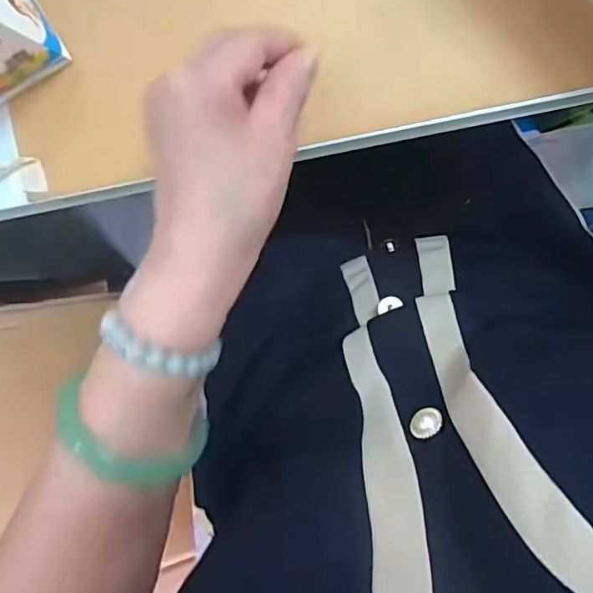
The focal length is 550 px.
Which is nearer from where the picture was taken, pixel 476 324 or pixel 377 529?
pixel 377 529

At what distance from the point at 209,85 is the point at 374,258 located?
0.242 meters

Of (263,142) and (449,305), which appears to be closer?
(263,142)

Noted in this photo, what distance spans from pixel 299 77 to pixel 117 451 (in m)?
0.200

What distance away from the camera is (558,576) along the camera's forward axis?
0.190m

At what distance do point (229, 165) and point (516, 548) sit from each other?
0.186 metres

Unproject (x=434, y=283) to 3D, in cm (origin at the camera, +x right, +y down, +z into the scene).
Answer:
(10.3, -1.1, 40.0)

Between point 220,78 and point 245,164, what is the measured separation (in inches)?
1.50

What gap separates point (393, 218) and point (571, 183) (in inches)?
26.40

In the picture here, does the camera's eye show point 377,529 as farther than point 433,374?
No

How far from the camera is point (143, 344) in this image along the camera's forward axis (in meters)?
0.264

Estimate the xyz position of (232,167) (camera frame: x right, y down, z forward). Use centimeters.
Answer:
(-2.6, -5.7, 23.9)

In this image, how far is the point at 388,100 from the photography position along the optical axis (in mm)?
346

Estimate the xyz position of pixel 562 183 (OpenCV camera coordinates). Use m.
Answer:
(0.502, -0.214, 0.970)

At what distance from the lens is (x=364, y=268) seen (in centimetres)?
44.2

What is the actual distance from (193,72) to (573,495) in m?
0.226

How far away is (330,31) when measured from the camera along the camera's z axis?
1.106 feet

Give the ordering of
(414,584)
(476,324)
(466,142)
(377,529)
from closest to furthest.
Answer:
(414,584) < (377,529) < (476,324) < (466,142)

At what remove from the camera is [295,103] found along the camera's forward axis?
0.259 m

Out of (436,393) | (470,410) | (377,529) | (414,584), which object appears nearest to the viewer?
(414,584)

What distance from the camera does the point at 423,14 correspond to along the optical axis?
0.328m

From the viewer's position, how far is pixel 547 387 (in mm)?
252

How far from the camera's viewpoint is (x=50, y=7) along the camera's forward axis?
0.343m
